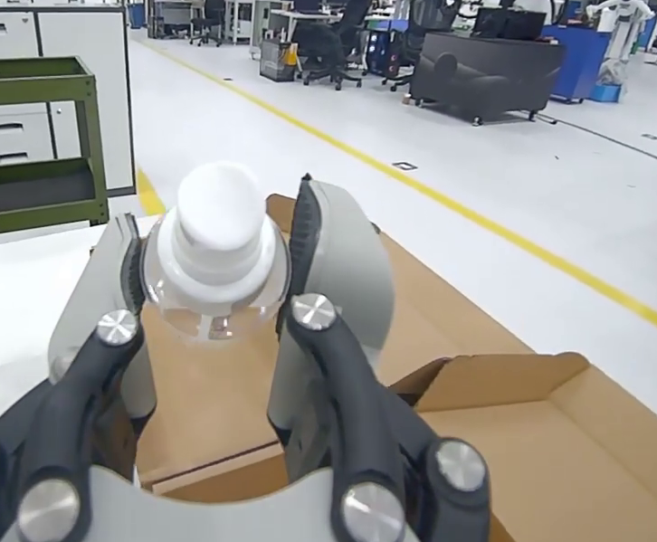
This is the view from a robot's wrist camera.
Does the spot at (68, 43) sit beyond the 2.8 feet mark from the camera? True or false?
true
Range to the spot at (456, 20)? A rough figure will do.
It's about 14 feet away.
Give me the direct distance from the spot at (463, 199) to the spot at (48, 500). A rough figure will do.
approx 8 feet
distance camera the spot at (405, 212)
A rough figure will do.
That's 7 feet.
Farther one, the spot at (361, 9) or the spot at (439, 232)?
The spot at (361, 9) is farther.
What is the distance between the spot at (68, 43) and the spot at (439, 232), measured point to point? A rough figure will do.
I get 6 feet.
